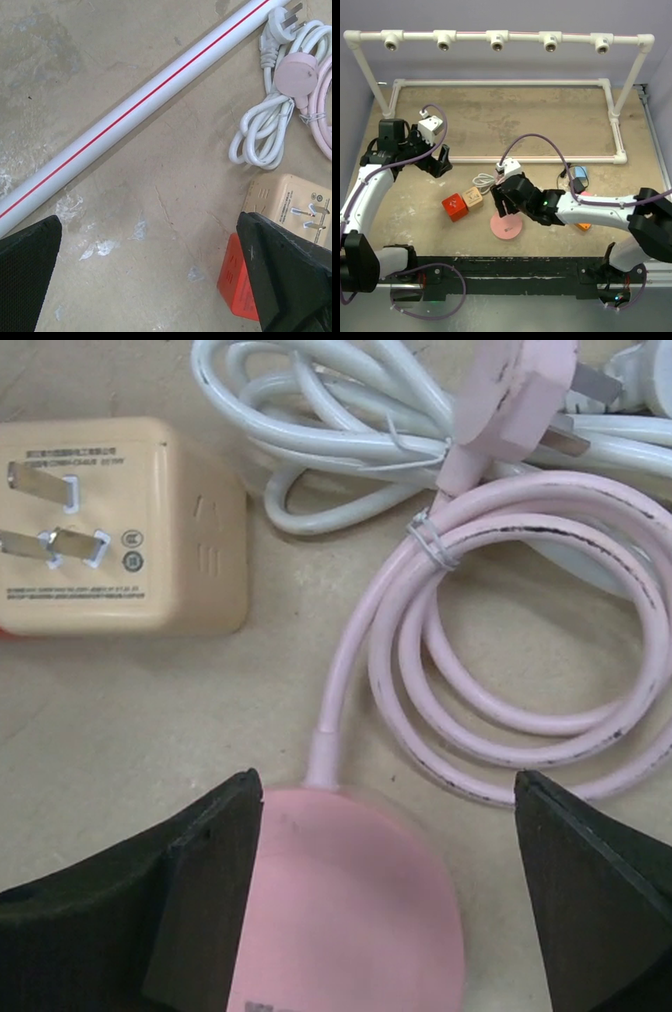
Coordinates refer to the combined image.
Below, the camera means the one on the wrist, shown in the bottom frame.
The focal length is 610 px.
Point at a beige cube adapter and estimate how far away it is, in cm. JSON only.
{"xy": [112, 523], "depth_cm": 15.7}
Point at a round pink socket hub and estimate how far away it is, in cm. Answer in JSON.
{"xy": [351, 914], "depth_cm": 18.4}
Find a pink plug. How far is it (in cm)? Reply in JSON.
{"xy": [512, 390], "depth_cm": 14.2}
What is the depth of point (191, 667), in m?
0.217
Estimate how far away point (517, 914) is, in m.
0.204
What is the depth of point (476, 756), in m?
0.198
